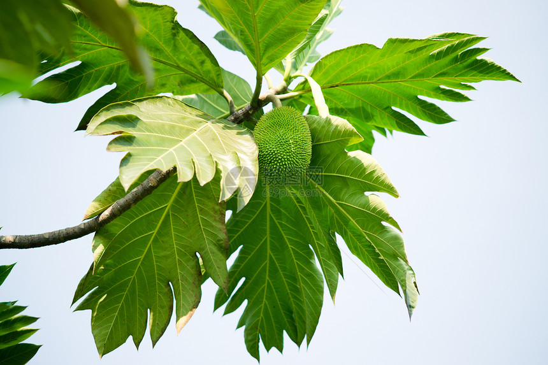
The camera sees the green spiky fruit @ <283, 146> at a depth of 38.9 in.
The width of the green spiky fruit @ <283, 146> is 4.3 in.
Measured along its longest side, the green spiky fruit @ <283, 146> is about 6.1 in.
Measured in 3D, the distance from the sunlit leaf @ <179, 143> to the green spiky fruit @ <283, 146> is 8.2 in.
